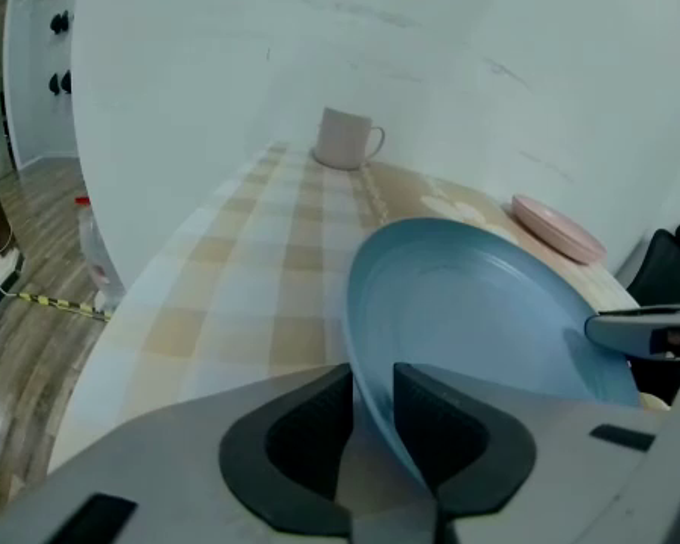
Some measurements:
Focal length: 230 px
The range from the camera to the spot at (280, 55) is 31.6 centimetres.
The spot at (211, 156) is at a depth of 43.6 centimetres.
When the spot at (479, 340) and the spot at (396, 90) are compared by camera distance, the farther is the spot at (396, 90).
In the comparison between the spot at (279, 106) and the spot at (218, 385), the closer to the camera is the spot at (218, 385).
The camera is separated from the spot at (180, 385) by 9.8 centimetres.
